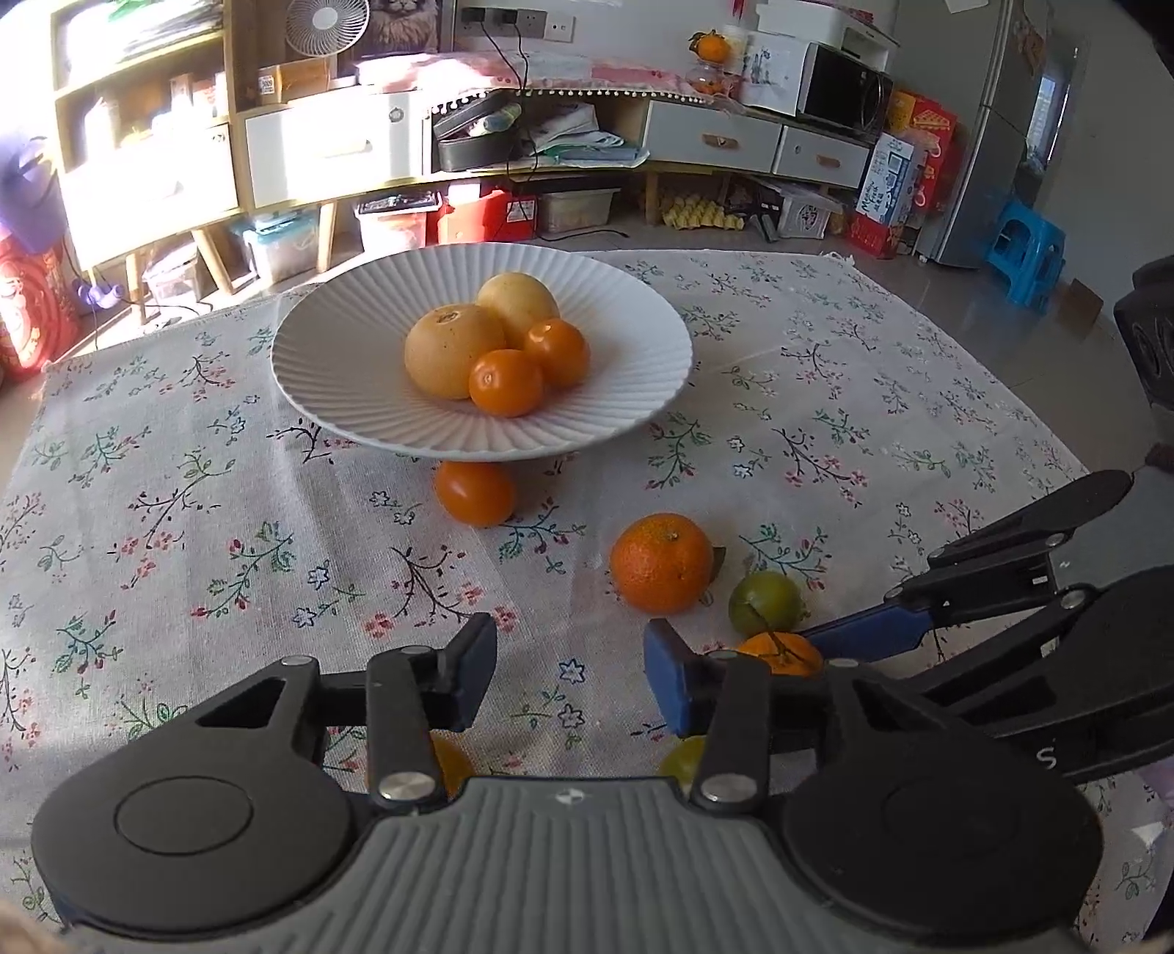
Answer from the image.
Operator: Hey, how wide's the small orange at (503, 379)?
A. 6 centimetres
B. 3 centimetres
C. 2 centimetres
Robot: B.
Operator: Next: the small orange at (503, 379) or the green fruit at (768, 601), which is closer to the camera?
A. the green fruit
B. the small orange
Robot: A.
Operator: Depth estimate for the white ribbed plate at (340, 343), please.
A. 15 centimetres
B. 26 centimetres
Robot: B.
